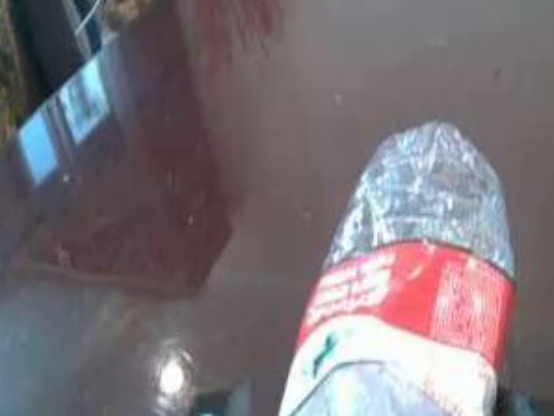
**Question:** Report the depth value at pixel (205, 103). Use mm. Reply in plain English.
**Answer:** Maybe 446 millimeters.

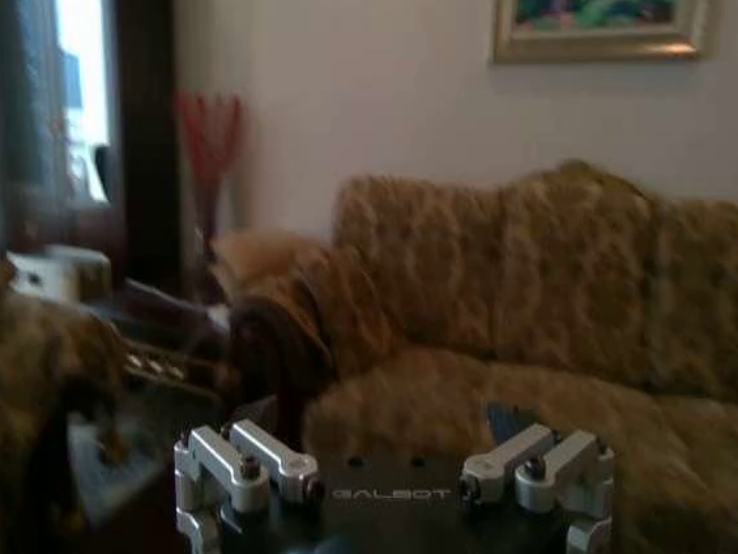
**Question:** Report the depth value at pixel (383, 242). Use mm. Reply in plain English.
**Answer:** Maybe 1817 millimeters.

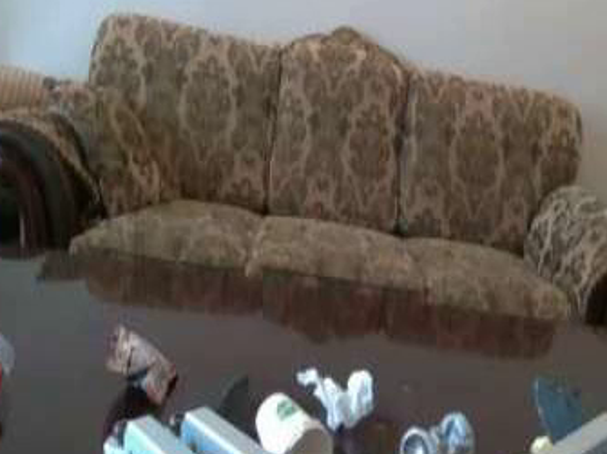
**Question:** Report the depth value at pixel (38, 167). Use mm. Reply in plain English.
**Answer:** Maybe 1824 millimeters.

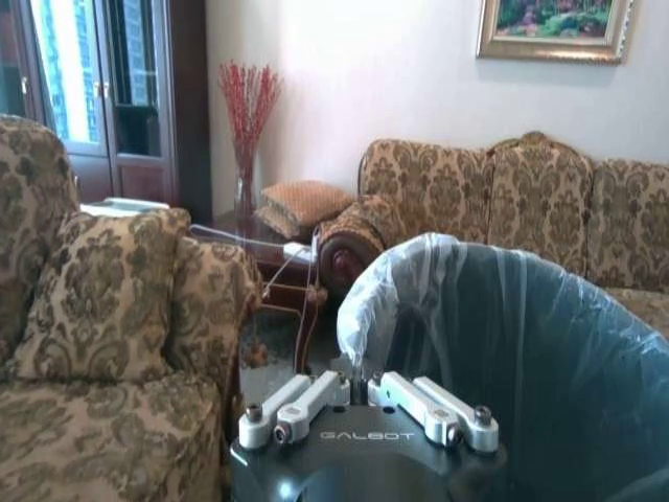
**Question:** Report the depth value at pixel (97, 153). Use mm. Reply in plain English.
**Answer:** Maybe 2123 millimeters.

